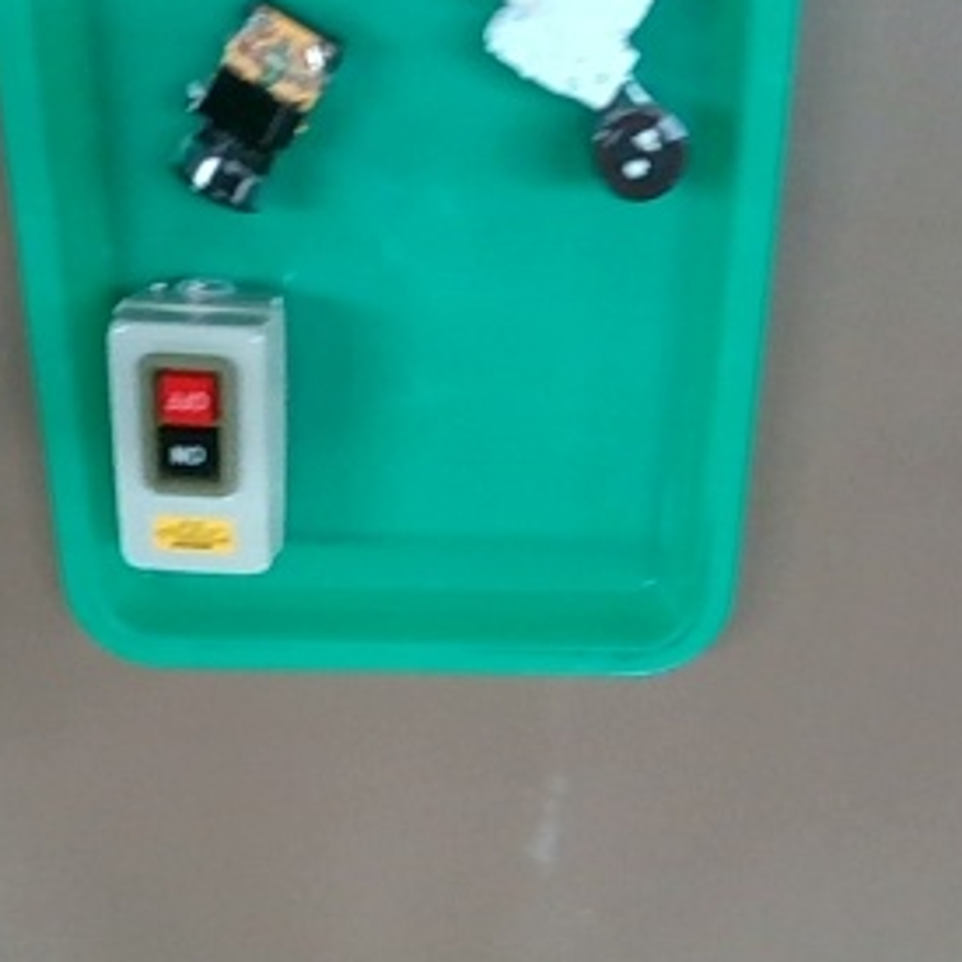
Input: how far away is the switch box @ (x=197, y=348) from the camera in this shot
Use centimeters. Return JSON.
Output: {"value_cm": 46.5}
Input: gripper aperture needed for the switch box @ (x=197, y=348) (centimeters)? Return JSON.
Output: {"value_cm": 6.0}
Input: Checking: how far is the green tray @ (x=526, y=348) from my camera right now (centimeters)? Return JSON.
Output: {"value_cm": 51.2}
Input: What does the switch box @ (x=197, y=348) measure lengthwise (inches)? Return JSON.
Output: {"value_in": 4.2}
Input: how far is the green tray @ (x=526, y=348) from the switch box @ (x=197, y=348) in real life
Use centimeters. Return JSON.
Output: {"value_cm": 12.7}
